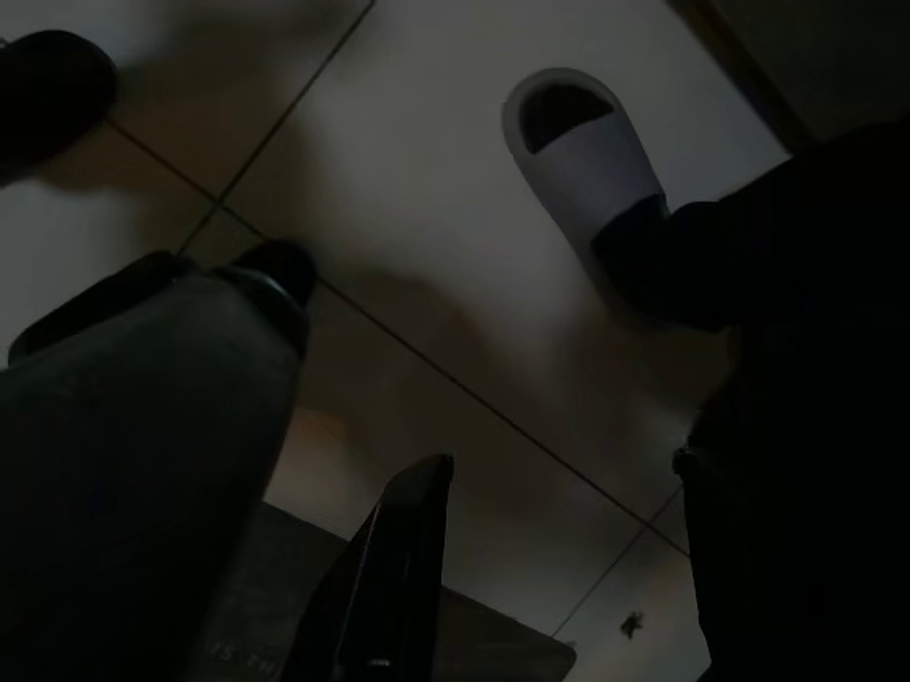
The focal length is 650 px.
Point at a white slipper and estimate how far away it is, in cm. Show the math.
Location: (584, 170)
Edge pixels: (539, 201), (637, 135)
Size in pixels = sqrt((637 - 539)**2 + (201 - 135)**2) = 118 px
Physical size ~ 9.9 cm
Distance from the camera = focal length * physical size / size in pixels = 650 * 9.9 / 118 = 54.5 cm
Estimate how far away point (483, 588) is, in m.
0.70
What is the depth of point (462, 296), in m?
0.59
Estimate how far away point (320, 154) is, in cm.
53.0
